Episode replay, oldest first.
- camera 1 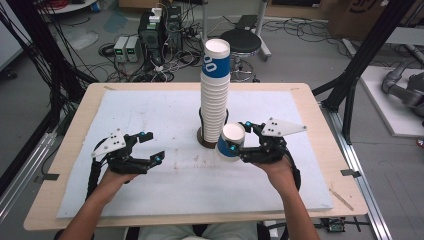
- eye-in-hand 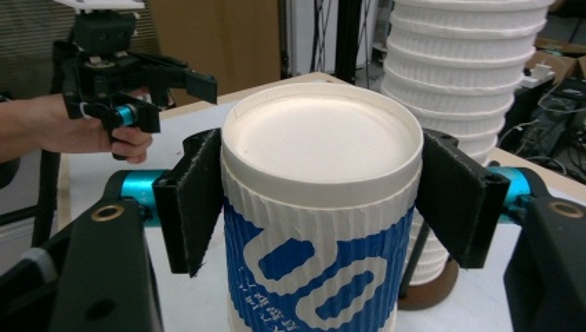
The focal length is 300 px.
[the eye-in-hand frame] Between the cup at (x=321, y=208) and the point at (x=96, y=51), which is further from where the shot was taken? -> the point at (x=96, y=51)
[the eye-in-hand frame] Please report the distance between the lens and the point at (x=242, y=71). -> 197.9 centimeters
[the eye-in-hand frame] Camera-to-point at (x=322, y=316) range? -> 8.7 centimeters
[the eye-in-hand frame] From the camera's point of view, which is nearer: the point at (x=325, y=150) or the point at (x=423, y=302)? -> the point at (x=325, y=150)
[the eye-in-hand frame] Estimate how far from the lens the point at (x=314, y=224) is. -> 7.2 centimeters
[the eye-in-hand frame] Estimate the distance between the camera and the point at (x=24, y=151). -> 31.7 centimeters
